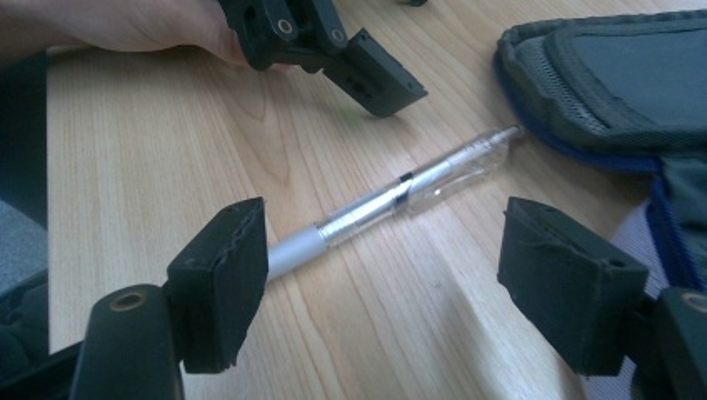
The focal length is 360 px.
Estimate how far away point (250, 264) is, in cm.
8.4
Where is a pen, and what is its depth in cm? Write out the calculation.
Location: (426, 185)
Edge pixels: (385, 186), (399, 213)
Size in pixels = sqrt((399 - 385)^2 + (213 - 186)^2) = 30 px
True size ≈ 1.1 cm
Distance from the camera = focal length * true size / size in pixels = 360 * 1.1 / 30 = 13.2 cm
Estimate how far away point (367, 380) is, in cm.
11.4
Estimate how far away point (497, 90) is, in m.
0.172
